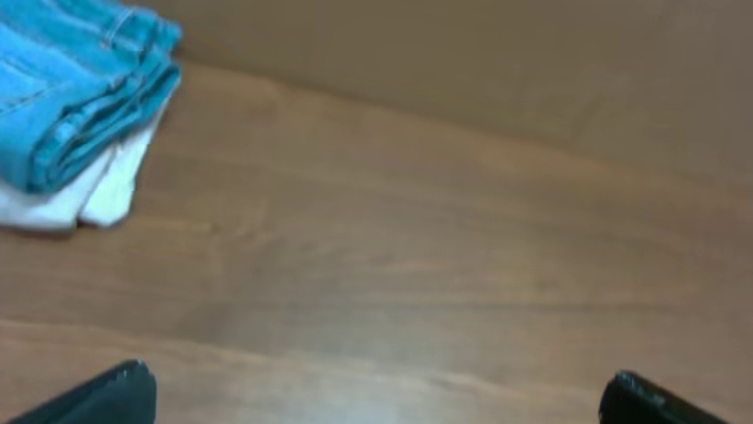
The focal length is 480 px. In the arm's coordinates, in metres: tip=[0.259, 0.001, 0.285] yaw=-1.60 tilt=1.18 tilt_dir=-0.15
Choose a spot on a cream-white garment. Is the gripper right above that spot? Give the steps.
Cream-white garment: pixel (15, 197)
Where the gripper would land: below the image
Offset right in the image: about -0.234 m
Offset up in the image: about 0.221 m
Image right, in the arm's axes = (cos(yaw), sin(yaw)) = (cos(-1.60), sin(-1.60)) = (-0.029, -1.000)
Image up, in the arm's axes = (-sin(yaw), cos(yaw)) = (1.000, -0.029)
Move = offset right * image right + offset up * image up = -0.234 * (-0.029, -1.000) + 0.221 * (1.000, -0.029) = (0.228, 0.228) m
Target = tip + move = (0.259, 0.001) + (0.228, 0.228) = (0.487, 0.229) m
Distance to move = sqrt(0.228^2 + 0.228^2) = 0.322 m
Lined up (within 0.02 m)? 0.322 >= 0.02, so no
